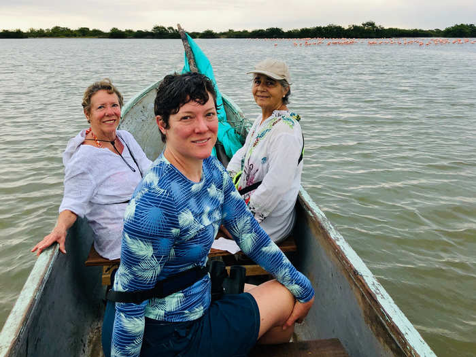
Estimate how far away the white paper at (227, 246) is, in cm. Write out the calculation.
Endpoints: (213, 242), (240, 249)
True size ≈ 20.5 cm
Size in the image = √((240 − 213)² + (249 − 242)²) = 28 px
Focal length ≈ 350 px
Distance = focal length × true size ÷ size in the image = 350 × 20.5 ÷ 28 = 256.2 cm
